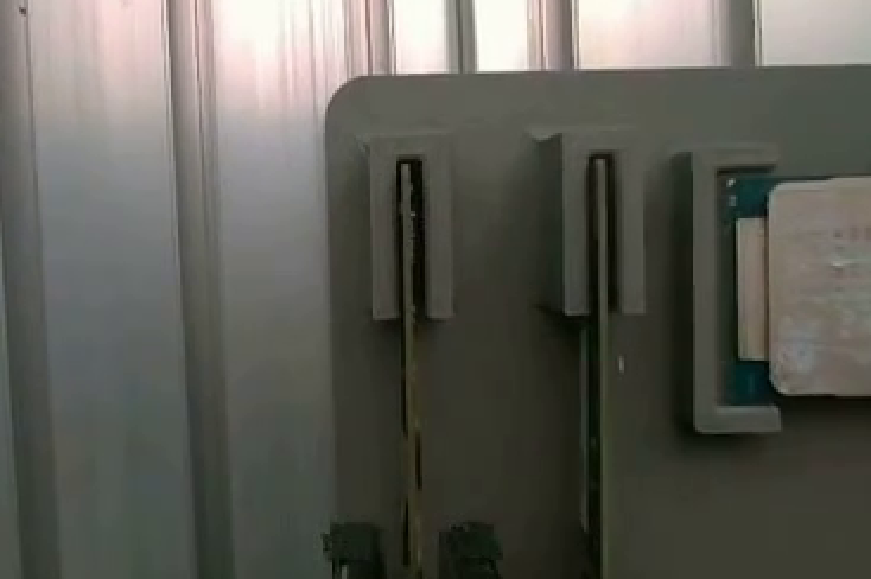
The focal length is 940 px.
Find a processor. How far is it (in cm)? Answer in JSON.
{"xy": [860, 285], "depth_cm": 18.3}
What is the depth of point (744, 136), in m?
0.196
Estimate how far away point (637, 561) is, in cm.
19.9
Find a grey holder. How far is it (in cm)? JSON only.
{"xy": [509, 461], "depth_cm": 19.9}
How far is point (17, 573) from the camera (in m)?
0.209
